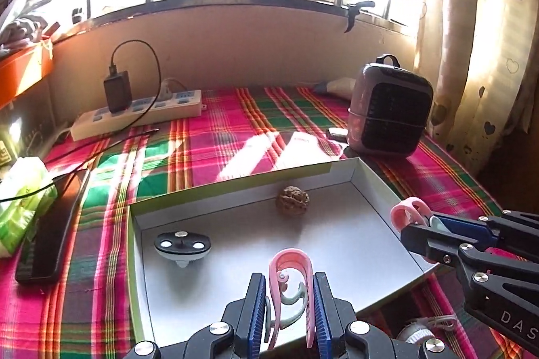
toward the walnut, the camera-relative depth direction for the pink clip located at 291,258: farther
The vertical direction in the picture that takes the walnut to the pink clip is down.
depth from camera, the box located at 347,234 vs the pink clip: farther
